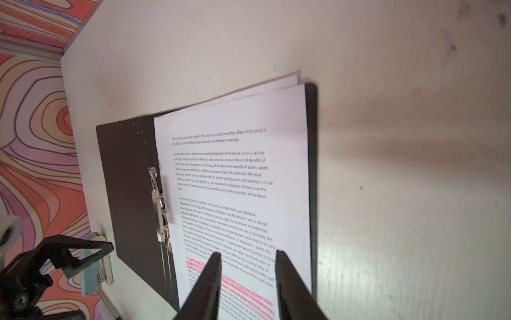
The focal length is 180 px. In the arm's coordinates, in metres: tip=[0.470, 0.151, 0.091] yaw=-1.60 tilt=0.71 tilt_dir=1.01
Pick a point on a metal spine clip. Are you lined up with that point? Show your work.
Metal spine clip: pixel (158, 203)
Going straight down, the gripper lands at: (296, 212)
Offset right in the picture ≈ -0.213 m
Offset up in the picture ≈ -0.036 m (as if seen from straight overhead; perspective puts the point's pixel above the landing spot)
Picture right, in the arm's axes = (cos(yaw), sin(yaw)) = (cos(-1.60), sin(-1.60)) = (-0.029, -1.000)
Picture up, in the arm's axes = (-sin(yaw), cos(yaw)) = (1.000, -0.029)
Move = offset right * picture right + offset up * picture up = -0.213 * (-0.029, -1.000) + (-0.036) * (1.000, -0.029) = (-0.030, 0.214) m
New position = tip + move = (0.470, 0.151) + (-0.030, 0.214) = (0.440, 0.365) m
Length of the move = sqrt((-0.030)^2 + 0.214^2) = 0.216 m
Lined up (within 0.02 m)? 0.216 >= 0.02, so no
